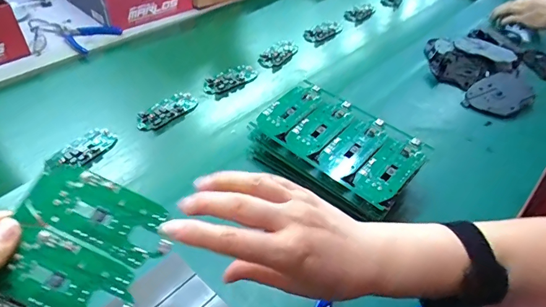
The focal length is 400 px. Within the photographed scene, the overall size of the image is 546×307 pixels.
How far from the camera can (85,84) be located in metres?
0.75

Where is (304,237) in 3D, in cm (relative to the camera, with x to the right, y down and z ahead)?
(2.1, 5.5, 26.1)

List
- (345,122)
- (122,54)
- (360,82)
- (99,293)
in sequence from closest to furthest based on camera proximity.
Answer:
(99,293)
(345,122)
(360,82)
(122,54)

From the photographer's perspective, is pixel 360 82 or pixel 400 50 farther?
pixel 400 50

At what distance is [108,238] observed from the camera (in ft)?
0.91

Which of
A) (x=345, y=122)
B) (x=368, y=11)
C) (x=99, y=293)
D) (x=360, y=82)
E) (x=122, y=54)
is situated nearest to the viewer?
(x=99, y=293)

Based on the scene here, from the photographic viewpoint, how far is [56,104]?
2.419 feet

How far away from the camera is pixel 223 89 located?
637 mm

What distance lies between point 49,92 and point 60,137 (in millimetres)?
87

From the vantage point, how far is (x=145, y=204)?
29.1cm

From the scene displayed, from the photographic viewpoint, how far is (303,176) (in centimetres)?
47.1

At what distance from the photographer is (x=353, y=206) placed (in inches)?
17.55

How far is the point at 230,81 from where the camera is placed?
0.65 m

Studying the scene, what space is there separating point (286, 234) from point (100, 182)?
0.14m

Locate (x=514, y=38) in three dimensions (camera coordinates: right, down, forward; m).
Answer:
(0.497, -0.238, 0.819)

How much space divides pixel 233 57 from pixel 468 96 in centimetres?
44.1

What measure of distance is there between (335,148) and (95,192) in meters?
0.27

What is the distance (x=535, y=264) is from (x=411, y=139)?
0.636 ft

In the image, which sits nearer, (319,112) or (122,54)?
(319,112)

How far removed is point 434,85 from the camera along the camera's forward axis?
2.257 feet

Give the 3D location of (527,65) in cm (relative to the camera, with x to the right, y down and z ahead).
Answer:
(46.1, -15.8, 71.8)

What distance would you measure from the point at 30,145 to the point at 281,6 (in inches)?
24.32

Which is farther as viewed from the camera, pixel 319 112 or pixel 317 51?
pixel 317 51
